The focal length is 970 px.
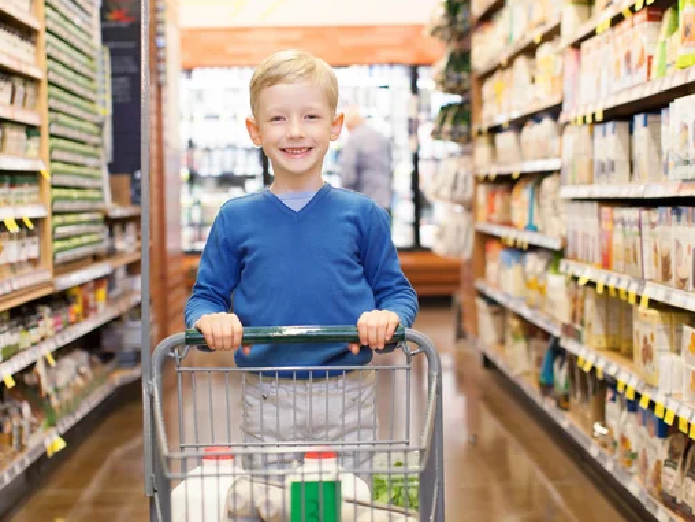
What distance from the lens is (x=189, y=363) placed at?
22.2ft

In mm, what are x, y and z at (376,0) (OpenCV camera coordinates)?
(341, -3013, 11218)

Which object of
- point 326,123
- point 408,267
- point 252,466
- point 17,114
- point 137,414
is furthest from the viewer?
point 408,267

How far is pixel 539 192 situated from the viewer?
17.9ft

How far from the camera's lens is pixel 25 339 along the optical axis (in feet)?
13.5

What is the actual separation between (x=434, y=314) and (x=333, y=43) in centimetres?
337

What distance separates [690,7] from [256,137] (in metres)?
1.63

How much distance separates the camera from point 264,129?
207 centimetres

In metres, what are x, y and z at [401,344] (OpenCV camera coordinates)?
(0.11, 0.17, 2.02)

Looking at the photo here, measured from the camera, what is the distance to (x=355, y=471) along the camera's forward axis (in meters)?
1.46

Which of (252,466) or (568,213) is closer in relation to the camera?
(252,466)

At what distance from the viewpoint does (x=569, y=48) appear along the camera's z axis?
4.62 m

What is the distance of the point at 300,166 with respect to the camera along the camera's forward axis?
2.07 m

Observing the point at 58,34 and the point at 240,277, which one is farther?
the point at 58,34

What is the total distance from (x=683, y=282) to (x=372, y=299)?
4.92ft

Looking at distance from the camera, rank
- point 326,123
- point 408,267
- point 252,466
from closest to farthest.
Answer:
point 252,466
point 326,123
point 408,267

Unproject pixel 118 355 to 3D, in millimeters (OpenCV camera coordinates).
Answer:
(-1416, 583, 5954)

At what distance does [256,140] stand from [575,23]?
280cm

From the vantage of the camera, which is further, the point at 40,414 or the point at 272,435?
the point at 40,414

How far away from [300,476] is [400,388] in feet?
15.4

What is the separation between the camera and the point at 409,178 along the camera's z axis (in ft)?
37.6

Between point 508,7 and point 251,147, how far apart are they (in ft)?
19.2

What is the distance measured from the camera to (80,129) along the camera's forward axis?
5136 mm
